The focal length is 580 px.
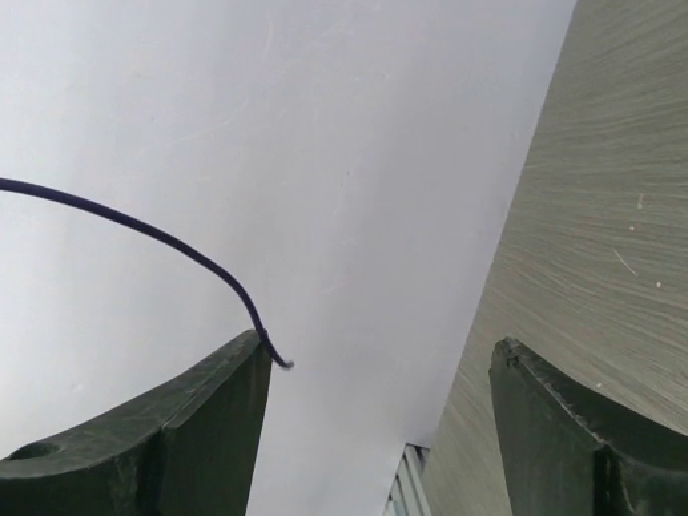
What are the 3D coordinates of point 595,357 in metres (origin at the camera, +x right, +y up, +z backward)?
(0.161, -0.063, -0.354)

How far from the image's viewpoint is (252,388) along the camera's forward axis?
5.28 inches

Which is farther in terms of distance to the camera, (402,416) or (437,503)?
(402,416)

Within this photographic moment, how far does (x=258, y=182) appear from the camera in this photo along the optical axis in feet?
2.212

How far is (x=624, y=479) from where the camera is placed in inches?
2.50

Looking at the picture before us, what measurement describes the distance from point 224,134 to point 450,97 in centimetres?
26.2

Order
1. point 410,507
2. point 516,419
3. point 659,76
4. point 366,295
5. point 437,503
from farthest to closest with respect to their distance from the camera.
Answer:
point 366,295 → point 410,507 → point 437,503 → point 659,76 → point 516,419

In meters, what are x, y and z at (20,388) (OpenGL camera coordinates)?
(-0.378, -0.155, -0.697)

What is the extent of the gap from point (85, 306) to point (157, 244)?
0.366 feet

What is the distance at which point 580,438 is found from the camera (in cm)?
7.9

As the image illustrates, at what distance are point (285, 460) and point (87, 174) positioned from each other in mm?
412

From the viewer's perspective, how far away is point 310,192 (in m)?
0.677

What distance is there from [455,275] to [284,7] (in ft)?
1.191

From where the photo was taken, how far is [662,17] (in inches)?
15.48

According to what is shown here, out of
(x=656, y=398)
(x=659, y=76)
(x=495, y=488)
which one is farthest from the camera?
(x=495, y=488)

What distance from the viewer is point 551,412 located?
0.092m

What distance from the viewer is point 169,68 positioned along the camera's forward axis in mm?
654

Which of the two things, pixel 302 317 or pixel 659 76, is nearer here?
pixel 659 76

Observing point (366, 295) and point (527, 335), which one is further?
point (366, 295)

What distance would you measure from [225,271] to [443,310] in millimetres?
266

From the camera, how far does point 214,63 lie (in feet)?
2.148

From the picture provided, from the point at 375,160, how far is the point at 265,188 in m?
0.131

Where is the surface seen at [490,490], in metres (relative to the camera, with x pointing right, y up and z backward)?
(0.118, -0.187, -0.448)
